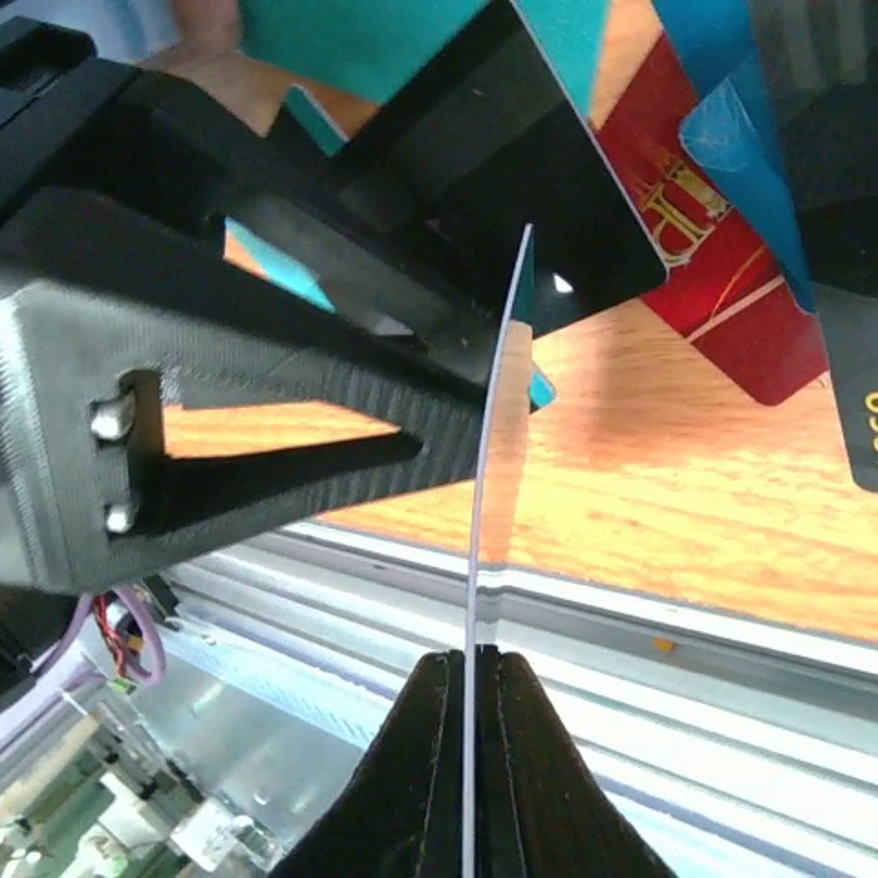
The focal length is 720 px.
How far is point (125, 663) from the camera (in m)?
0.44
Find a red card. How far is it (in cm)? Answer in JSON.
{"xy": [725, 297], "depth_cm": 12.0}
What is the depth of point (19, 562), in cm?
11.5
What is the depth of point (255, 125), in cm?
15.8
